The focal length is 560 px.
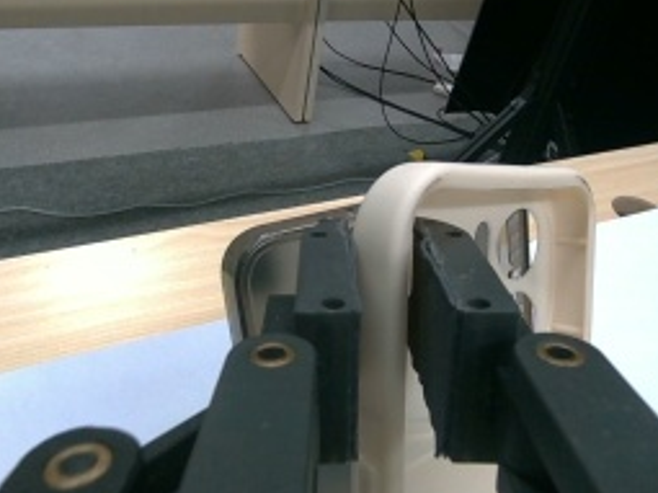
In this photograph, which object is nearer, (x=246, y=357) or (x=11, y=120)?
(x=246, y=357)

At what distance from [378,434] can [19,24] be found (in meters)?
1.492

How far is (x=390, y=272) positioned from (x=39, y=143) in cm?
163.8

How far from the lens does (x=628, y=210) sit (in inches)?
17.75

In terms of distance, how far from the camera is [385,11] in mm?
1601

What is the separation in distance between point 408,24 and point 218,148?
2.331 feet

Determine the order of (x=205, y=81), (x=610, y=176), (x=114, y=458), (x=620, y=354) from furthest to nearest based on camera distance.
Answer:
(x=205, y=81) → (x=610, y=176) → (x=620, y=354) → (x=114, y=458)

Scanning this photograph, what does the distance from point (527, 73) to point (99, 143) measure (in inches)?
46.05

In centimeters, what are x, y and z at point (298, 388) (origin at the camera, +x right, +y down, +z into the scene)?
(-0.4, 1.7, 6.6)

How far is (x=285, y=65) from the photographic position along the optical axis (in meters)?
1.736

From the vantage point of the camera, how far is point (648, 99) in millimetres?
1234

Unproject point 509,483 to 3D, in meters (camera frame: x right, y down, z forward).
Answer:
(0.023, 0.031, 0.073)

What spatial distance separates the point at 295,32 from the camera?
1623 millimetres

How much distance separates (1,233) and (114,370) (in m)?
1.195

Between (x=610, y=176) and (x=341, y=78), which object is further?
(x=341, y=78)

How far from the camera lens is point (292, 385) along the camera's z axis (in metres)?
0.066

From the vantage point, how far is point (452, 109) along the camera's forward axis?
5.183 feet

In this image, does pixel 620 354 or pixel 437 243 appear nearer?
pixel 437 243

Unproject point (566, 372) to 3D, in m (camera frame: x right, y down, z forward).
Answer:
(0.029, 0.015, 0.069)

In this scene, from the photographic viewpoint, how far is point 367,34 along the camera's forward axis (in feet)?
7.137

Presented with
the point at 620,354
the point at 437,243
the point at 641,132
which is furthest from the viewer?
the point at 641,132

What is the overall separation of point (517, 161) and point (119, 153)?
3.550 ft

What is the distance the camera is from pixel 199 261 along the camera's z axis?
340 millimetres
